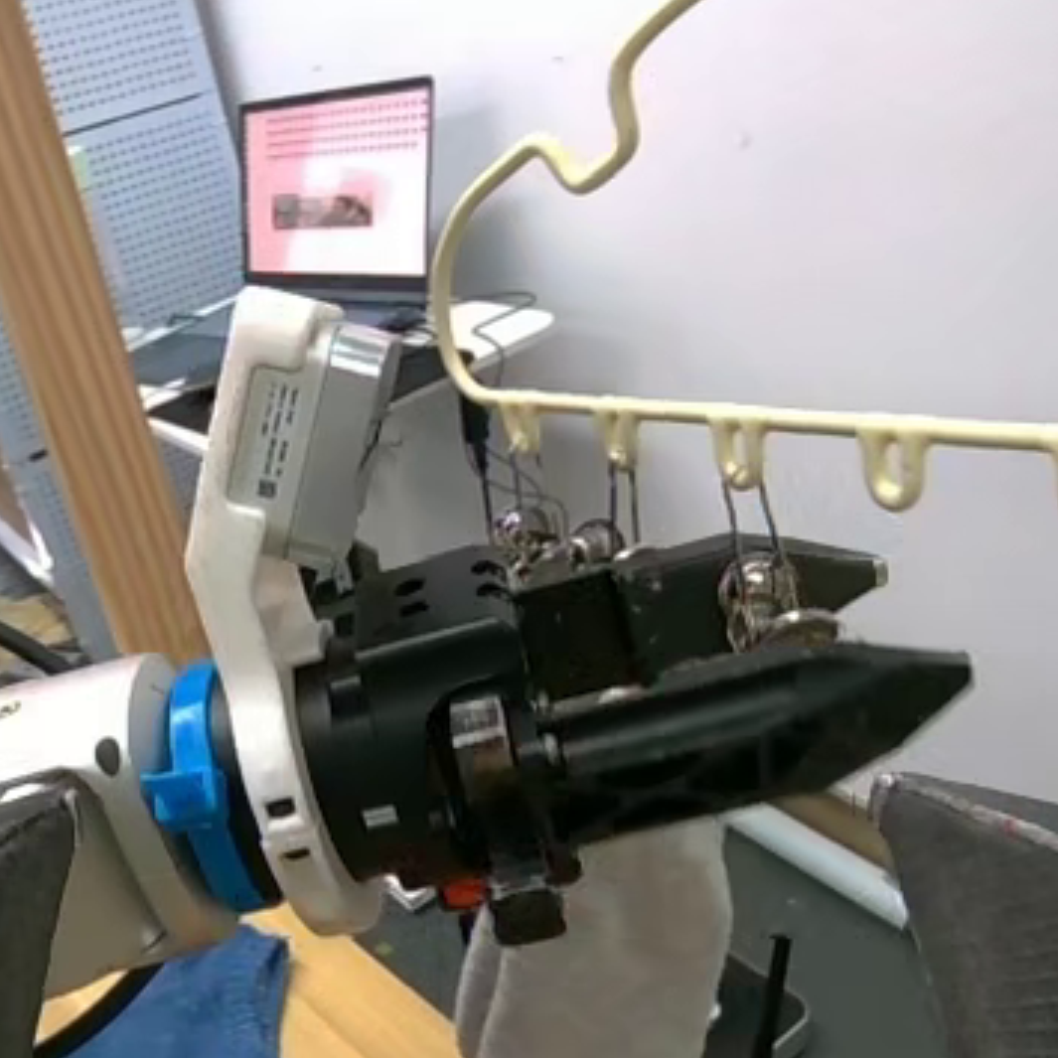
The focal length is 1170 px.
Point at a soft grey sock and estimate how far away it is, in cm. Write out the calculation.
Pixel: (579, 1026)
Endpoints: (463, 983), (705, 1037)
Apparent size = sqrt((705 - 463)^2 + (1037 - 983)^2) = 248 px
Real size ≈ 7.2 cm
Distance from the camera = focal length * real size / apparent size = 1170 * 7.2 / 248 = 34.0 cm
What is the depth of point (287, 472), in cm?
20.4
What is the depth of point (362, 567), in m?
0.25
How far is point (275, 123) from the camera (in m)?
1.49
